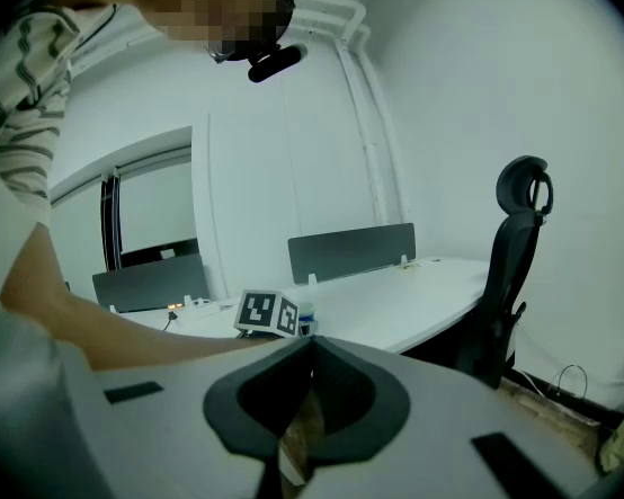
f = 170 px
Question: I'd like the distance from the camera to the spot at pixel (342, 332). Measure in inches. Round it. Say it as you would aloud.
Answer: sixteen inches

Question: depth from camera for the spot at pixel (426, 296)
Measure in inches. Round it. Say it as you would aloud.
Answer: nineteen inches

Question: Does the spot at pixel (253, 168) appear closer to the camera than the spot at pixel (367, 160) in this picture?
Answer: yes

Question: Which is the closer of the two, the spot at pixel (435, 210) or the spot at pixel (257, 326)?
Answer: the spot at pixel (257, 326)

